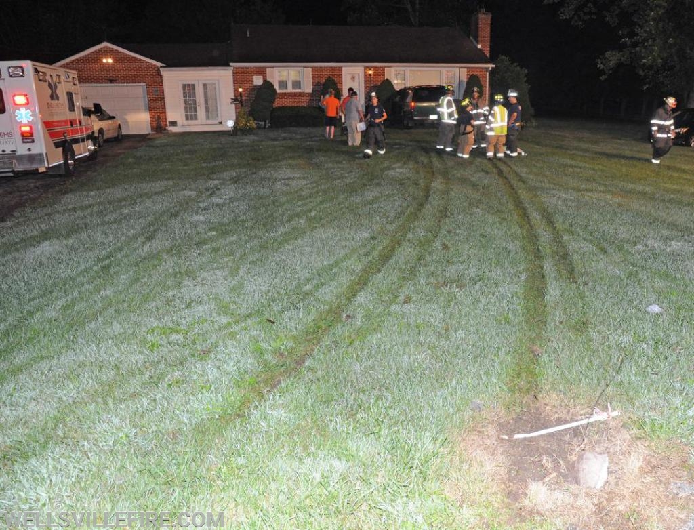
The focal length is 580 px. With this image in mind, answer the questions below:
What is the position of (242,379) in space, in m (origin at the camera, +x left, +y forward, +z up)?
(0.76, 4.22, -0.84)

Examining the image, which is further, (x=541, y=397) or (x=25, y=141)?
(x=25, y=141)

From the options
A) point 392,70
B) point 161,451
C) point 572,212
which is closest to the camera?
point 161,451

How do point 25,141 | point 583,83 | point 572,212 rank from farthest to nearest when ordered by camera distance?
point 583,83 > point 25,141 > point 572,212

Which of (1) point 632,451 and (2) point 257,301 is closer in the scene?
(1) point 632,451

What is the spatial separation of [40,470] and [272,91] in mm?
25898

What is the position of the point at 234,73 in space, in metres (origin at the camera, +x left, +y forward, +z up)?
(5.61, 28.77, 9.57)

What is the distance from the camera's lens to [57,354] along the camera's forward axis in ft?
15.3

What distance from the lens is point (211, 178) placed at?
1318cm

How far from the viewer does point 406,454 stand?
3.33m

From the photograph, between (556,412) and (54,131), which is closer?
(556,412)

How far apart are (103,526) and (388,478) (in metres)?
1.48

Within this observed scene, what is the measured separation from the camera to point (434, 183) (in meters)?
12.1

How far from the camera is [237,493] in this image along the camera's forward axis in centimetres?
306

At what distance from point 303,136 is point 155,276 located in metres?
16.3

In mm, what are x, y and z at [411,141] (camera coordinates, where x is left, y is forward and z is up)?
(-2266, 20141, 4330)

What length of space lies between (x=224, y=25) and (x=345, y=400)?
58.1 m

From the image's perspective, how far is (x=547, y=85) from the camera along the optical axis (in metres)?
59.4

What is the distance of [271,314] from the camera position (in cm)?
541

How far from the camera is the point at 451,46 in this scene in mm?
32938

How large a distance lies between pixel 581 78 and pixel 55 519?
5949 centimetres

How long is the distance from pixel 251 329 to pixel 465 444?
2.32 metres

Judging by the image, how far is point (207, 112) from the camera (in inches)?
1129
